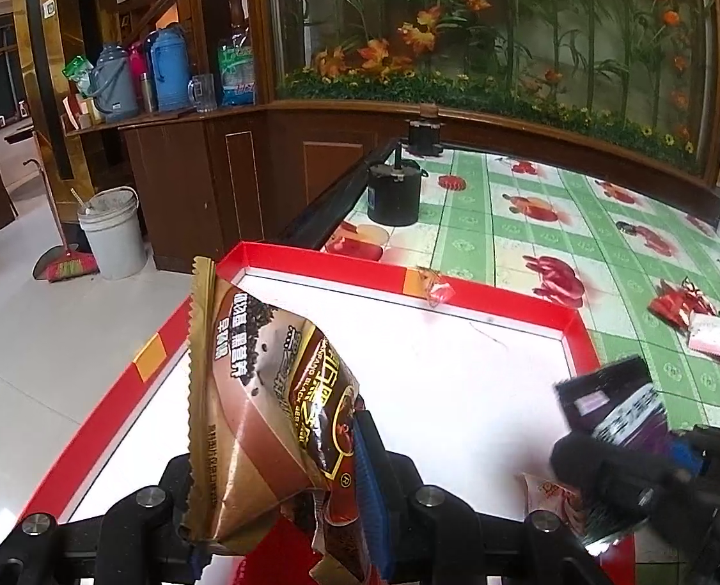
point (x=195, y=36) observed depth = 3.9 ft
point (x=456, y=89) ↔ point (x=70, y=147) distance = 5.9 ft
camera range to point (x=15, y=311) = 4.6 ft
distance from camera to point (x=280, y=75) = 4.4 ft
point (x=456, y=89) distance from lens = 4.1 ft
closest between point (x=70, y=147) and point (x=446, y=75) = point (x=446, y=75)
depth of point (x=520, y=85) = 3.9 ft
